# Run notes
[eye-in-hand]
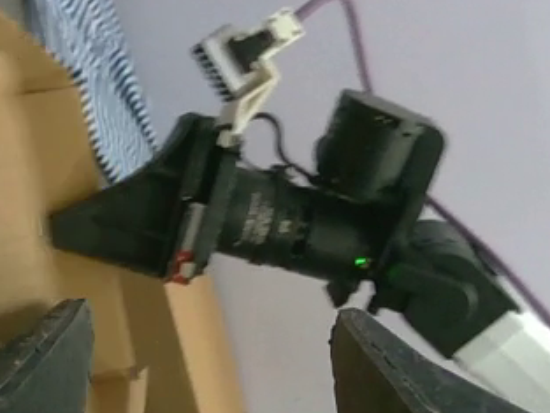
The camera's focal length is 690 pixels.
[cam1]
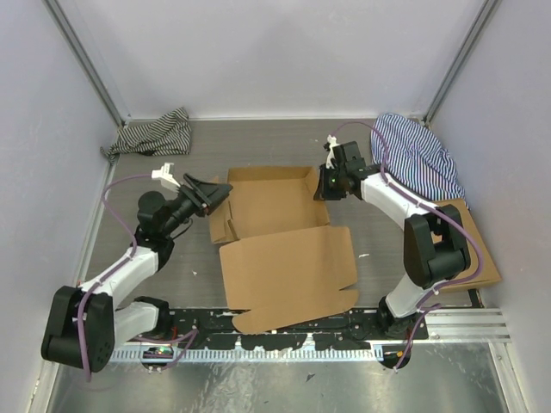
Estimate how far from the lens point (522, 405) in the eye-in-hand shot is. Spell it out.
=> Forty-five centimetres.
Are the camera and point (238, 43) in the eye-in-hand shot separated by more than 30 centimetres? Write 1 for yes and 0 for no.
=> 1
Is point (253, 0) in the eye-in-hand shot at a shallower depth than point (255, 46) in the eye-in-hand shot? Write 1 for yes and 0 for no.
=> 0
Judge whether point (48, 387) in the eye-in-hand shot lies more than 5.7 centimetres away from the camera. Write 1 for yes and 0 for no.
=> 1
